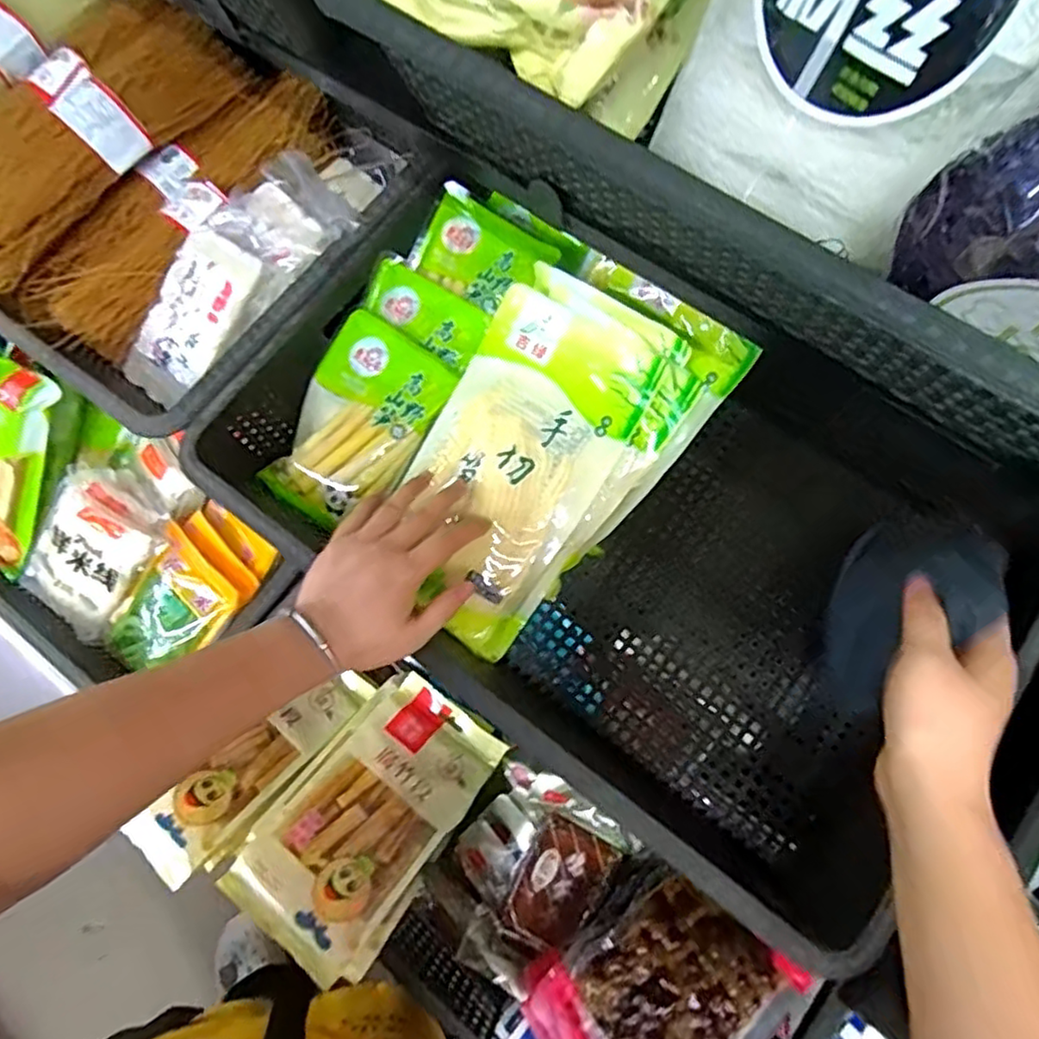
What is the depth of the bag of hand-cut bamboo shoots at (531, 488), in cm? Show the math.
Endpoints: (621, 324), (450, 634)
True span ≈ 27.9 cm
Apparent span = √((621 − 450)² + (634 − 324)²) = 354 px
Focal length ≈ 660 px
Distance from the camera = focal length × true span ÷ apparent span = 660 × 27.9 ÷ 354 = 52.0 cm
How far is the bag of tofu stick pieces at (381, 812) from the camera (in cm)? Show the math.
Endpoints: (462, 710), (277, 943)
True span ≈ 25.8 cm
Apparent span = √((462 − 277)² + (943 − 710)²) = 298 px
Distance from the camera = focal length × true span ÷ apparent span = 660 × 25.8 ÷ 298 = 57.1 cm
